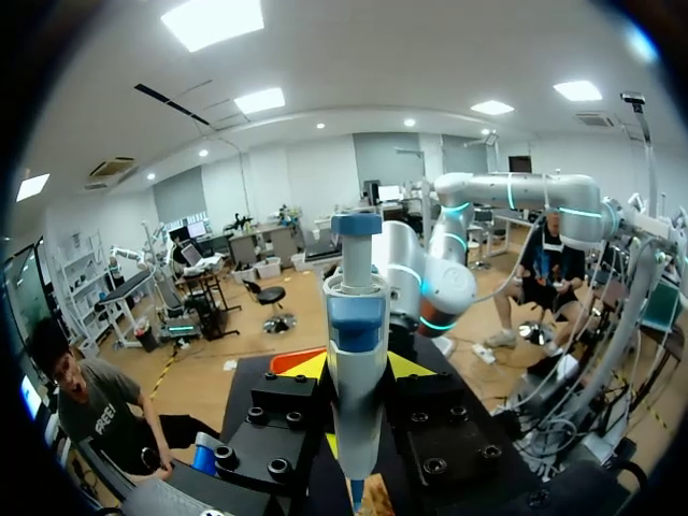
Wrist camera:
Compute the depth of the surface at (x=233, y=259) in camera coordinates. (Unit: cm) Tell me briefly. The distance between the lens and the surface at (x=233, y=259) is 374.6 centimeters.
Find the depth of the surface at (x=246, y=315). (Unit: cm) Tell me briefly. The range from the camera to the surface at (x=246, y=315) is 252.3 centimeters.
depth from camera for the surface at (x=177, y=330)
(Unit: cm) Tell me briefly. The depth of the surface at (x=177, y=330) is 193.8 centimeters.
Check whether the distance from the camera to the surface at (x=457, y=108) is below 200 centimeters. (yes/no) no
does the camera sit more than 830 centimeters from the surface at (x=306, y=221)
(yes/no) no
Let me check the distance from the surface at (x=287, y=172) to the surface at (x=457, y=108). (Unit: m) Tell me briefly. The surface at (x=457, y=108) lies at a distance from the surface at (x=287, y=172) of about 3.728 meters.
